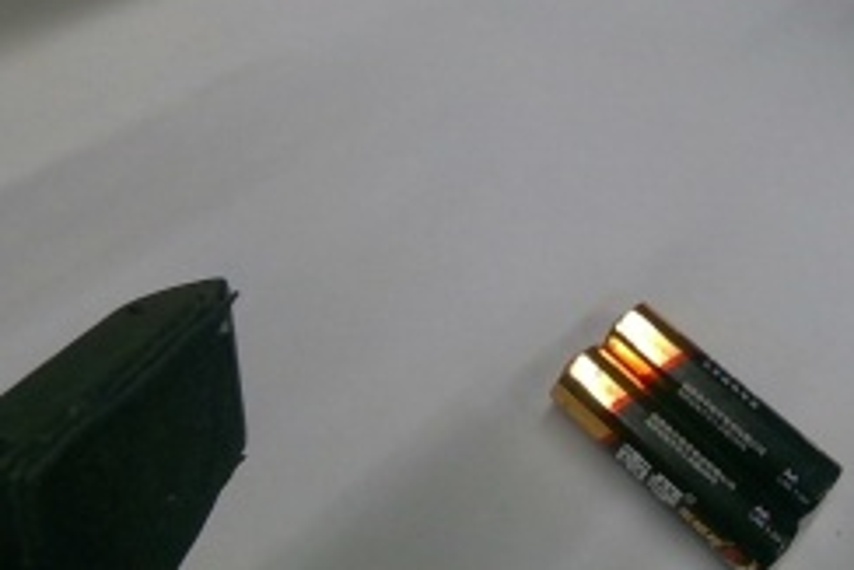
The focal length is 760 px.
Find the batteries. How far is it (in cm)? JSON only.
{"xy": [698, 435], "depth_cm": 14.2}
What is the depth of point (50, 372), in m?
0.07
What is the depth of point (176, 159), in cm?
17.6
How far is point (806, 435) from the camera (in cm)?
15.7
